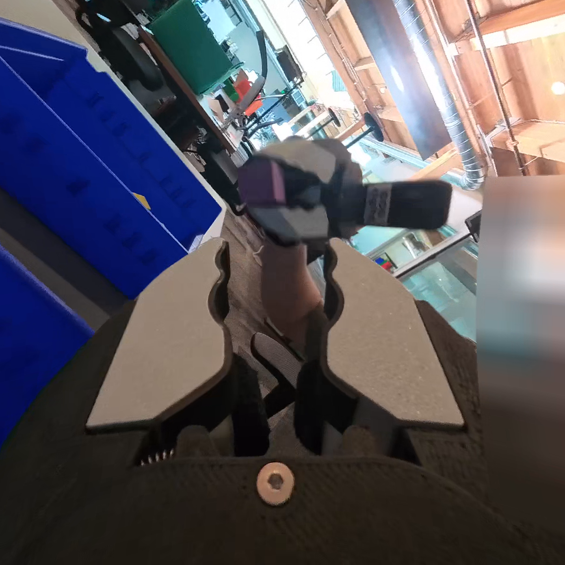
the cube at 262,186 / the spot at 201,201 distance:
13.4 in
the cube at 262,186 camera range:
8.0 in
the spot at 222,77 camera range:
70.7 in
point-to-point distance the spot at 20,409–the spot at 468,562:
9.3 in
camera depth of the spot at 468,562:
1.7 in
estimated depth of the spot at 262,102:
157.5 in
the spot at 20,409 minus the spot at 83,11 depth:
-61.0 in
